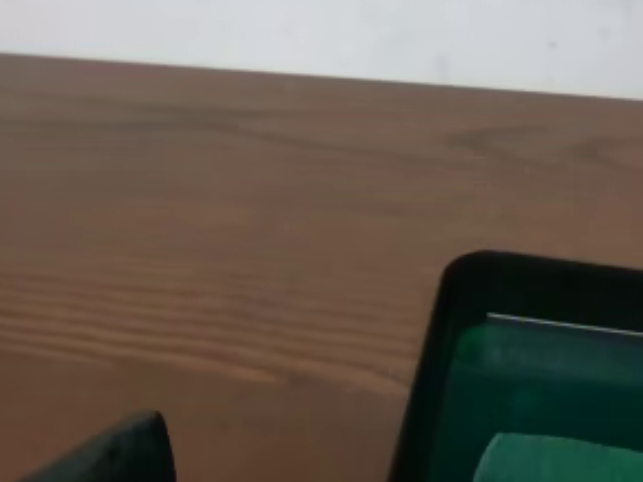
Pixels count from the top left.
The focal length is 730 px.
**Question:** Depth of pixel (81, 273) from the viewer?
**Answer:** About 0.415 metres

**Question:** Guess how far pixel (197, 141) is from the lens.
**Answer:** About 0.536 metres

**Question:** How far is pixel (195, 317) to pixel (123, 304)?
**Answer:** About 0.039 metres

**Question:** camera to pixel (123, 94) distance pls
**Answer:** About 0.614 metres

